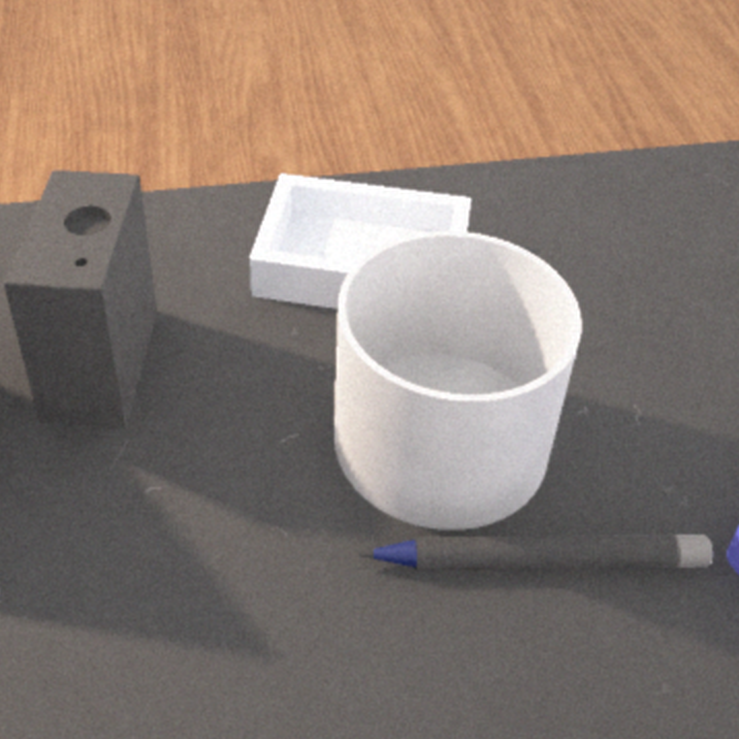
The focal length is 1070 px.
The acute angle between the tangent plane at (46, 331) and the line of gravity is 0 deg.
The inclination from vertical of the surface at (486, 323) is 0 deg.
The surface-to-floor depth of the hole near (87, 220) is 6 mm.
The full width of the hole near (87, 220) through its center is 18 mm.
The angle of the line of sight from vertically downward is 42 deg.
